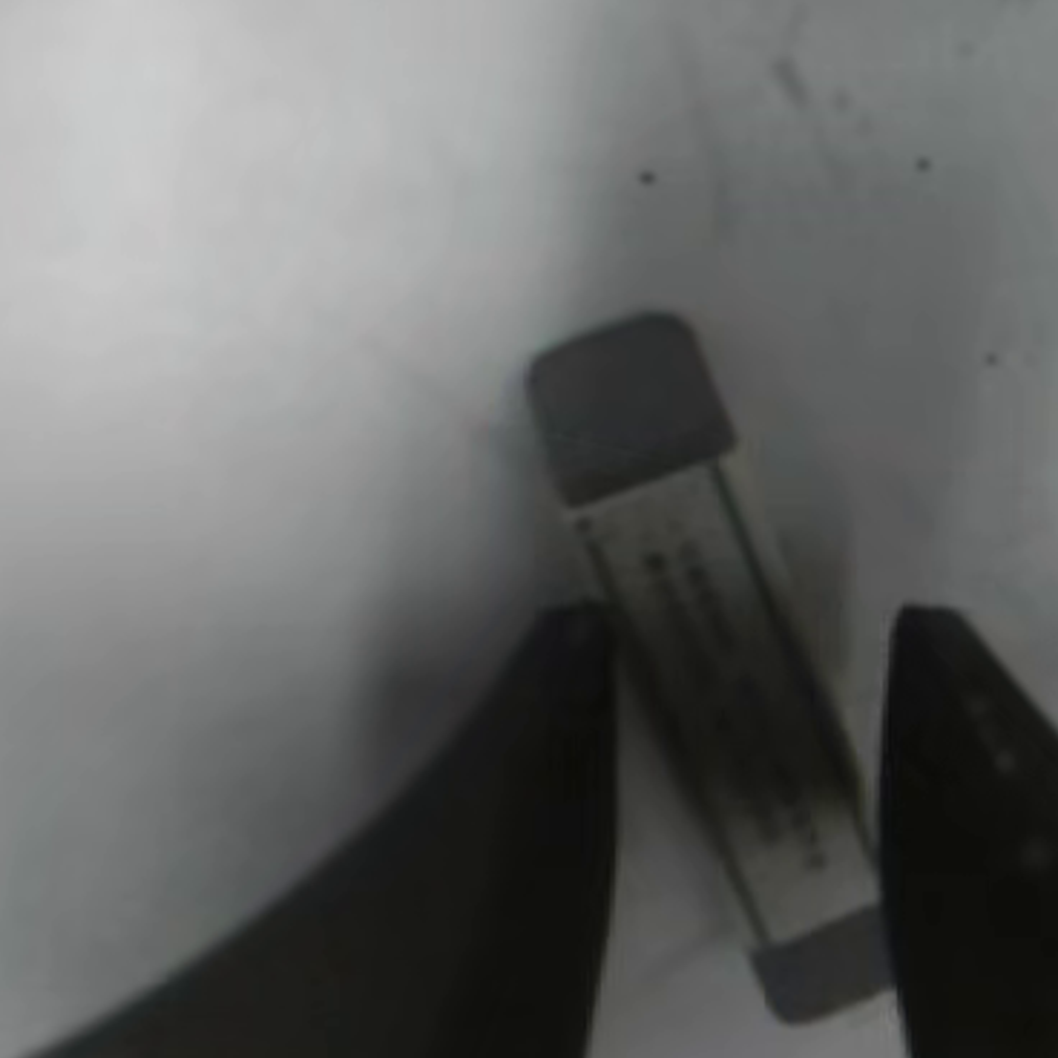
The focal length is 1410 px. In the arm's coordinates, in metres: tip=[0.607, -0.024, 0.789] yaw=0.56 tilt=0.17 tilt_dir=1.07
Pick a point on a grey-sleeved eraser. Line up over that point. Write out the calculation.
Grey-sleeved eraser: pixel (705, 659)
Where the gripper would land: (737, 700)
Error right in the image: about -0.003 m
Error up in the image: about 0.004 m
Image right, in the arm's axes = (cos(yaw), sin(yaw)) = (cos(0.56), sin(0.56)) = (0.847, 0.531)
Image up, in the arm's axes = (-sin(yaw), cos(yaw)) = (-0.531, 0.847)
Move = error right * image right + error up * image up = -0.003 * (0.847, 0.531) + 0.004 * (-0.531, 0.847) = (-0.005, 0.002) m
New position = tip + move = (0.607, -0.024) + (-0.005, 0.002) = (0.602, -0.022) m
Length of the move = sqrt((-0.005)^2 + 0.002^2) = 0.005 m
Already lined up (within 0.02 m)? 0.005 < 0.02, so yes
